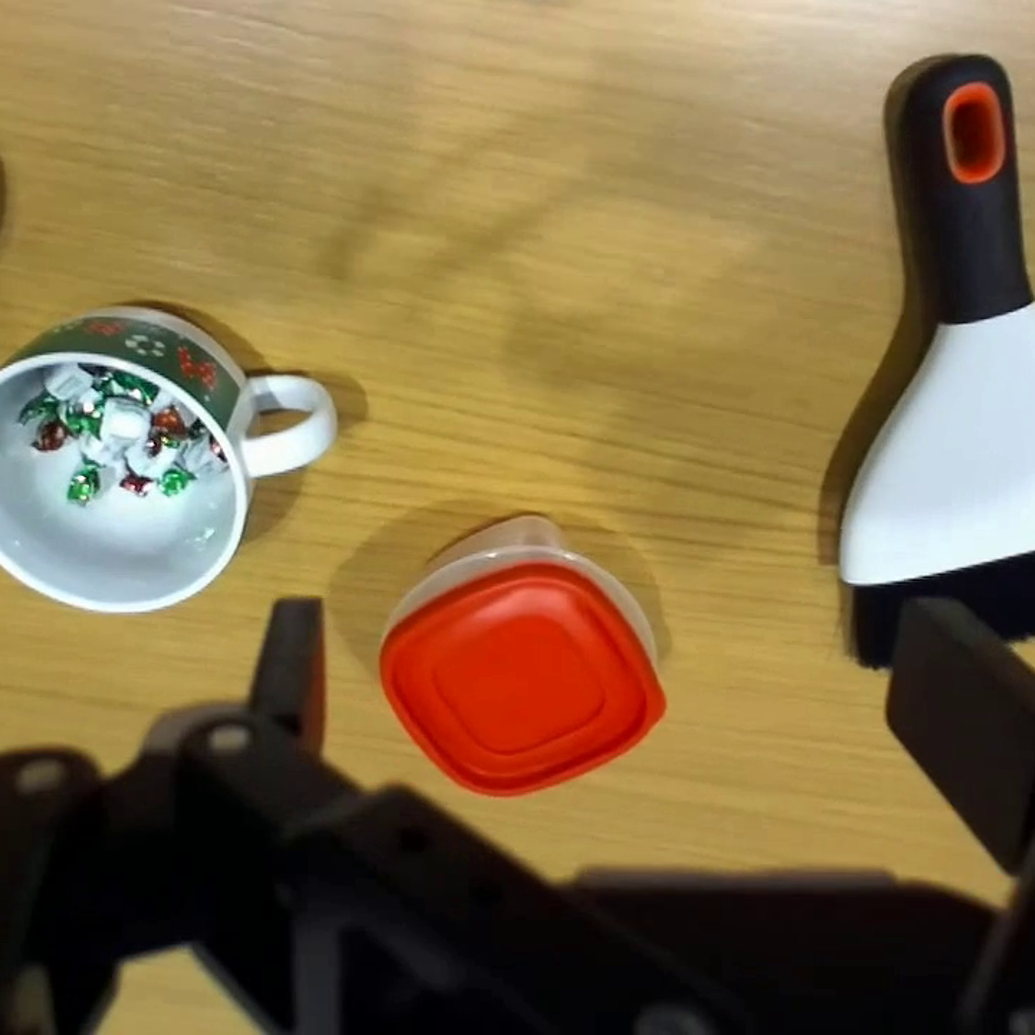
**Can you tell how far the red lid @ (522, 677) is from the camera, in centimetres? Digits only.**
48

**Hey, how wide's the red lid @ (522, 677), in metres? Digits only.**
0.11

